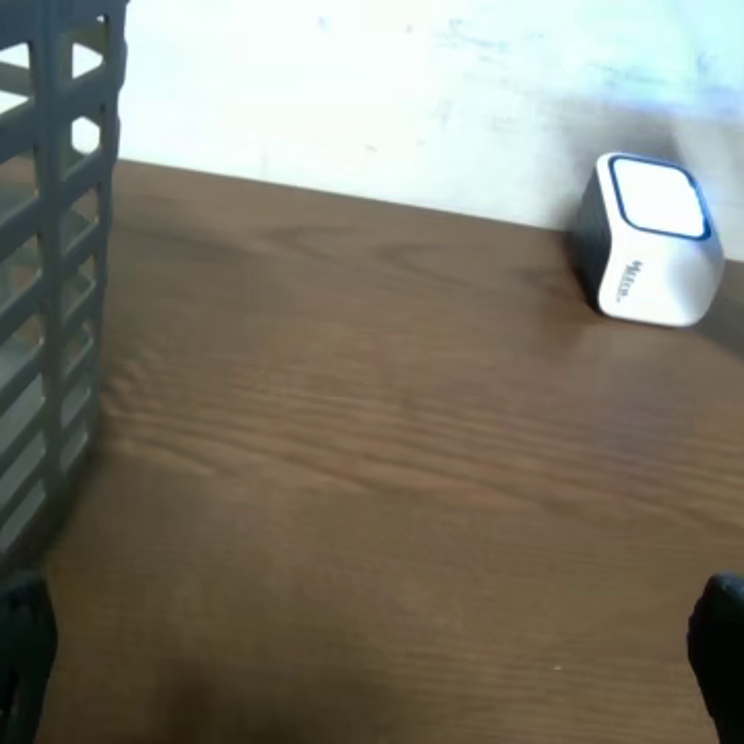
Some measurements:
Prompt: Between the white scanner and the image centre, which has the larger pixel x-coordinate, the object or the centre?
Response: The object

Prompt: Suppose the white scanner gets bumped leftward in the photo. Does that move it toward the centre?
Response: Yes

